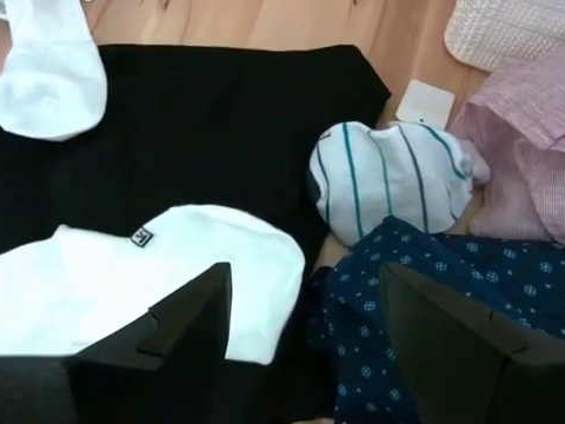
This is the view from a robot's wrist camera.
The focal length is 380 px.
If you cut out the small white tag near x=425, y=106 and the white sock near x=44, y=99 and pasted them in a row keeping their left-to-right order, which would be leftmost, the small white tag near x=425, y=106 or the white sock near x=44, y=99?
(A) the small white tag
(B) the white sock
(B)
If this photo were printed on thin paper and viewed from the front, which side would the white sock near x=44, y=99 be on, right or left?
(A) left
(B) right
(A)
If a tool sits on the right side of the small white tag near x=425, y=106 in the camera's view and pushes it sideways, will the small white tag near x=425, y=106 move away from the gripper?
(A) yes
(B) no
(B)
